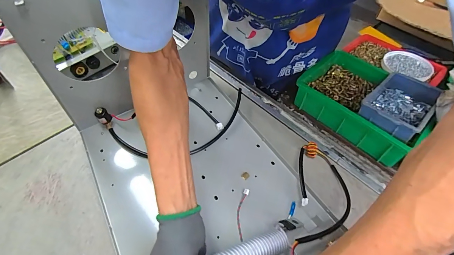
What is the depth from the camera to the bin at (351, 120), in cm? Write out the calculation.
Opposite edges: (301, 75), (411, 148)
Real span across the view ≈ 28.8 cm
Span in pixels = √((411 − 301)² + (148 − 75)²) = 132 px
Focal length ≈ 250 px
Distance from the camera = focal length × real span ÷ span in pixels = 250 × 28.8 ÷ 132 = 54.5 cm
